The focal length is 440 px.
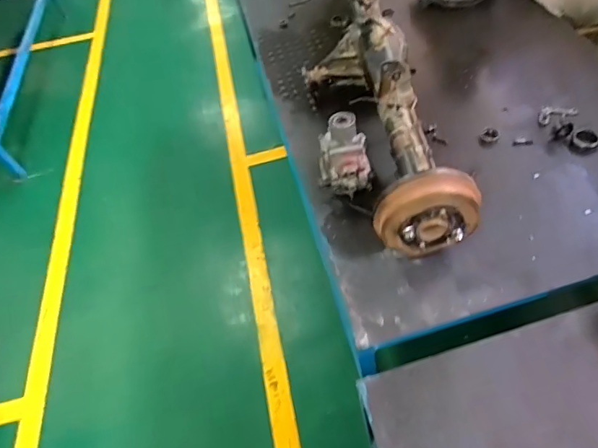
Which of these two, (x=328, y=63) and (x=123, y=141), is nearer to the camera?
(x=328, y=63)

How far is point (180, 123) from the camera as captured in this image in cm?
282.2

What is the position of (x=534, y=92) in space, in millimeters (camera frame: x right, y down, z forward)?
(753, -419, 1389)

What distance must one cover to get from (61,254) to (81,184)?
0.49 m

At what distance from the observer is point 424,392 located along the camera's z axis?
0.85 m

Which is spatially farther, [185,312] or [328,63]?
[185,312]

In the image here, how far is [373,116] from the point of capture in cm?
133.0

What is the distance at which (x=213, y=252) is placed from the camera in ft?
6.91

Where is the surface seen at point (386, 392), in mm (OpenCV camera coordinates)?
(172, 332, 854)

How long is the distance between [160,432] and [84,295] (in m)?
0.71

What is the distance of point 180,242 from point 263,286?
1.731ft

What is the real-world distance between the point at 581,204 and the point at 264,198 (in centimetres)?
141.4

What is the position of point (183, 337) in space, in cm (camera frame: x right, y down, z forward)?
(-49.2, 48.7, 190.5)

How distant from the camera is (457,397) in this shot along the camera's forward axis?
835 mm

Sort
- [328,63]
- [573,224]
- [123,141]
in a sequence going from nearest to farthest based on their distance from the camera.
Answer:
[573,224] → [328,63] → [123,141]

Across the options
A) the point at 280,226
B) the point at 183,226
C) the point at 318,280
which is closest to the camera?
the point at 318,280

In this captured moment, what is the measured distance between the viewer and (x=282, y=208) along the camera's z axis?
208.9 cm

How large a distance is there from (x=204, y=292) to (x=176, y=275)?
6.91 inches

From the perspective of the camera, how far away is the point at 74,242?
2.18 m

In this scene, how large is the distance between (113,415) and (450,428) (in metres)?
1.44

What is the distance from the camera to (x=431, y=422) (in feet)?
2.71

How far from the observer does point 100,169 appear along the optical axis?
2541 millimetres

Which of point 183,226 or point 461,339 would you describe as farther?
point 183,226
